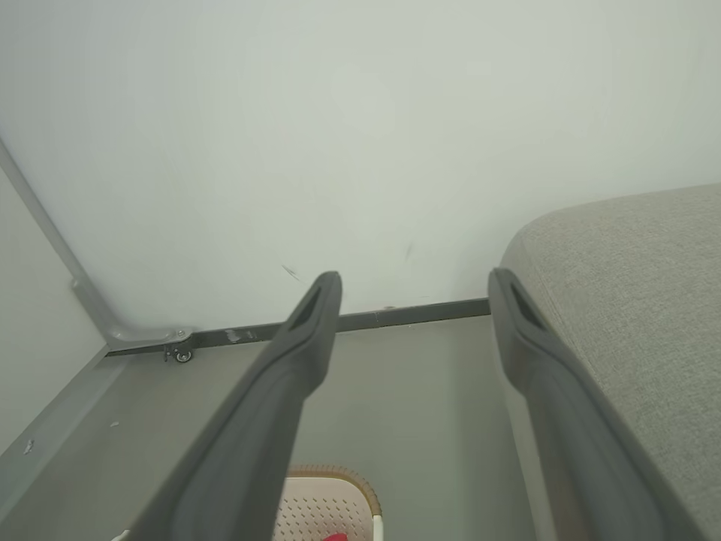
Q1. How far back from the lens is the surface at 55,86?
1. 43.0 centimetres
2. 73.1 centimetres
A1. 2

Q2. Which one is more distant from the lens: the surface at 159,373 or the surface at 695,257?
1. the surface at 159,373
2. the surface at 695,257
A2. 1

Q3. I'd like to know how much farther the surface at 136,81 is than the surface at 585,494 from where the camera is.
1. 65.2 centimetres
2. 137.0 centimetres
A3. 1

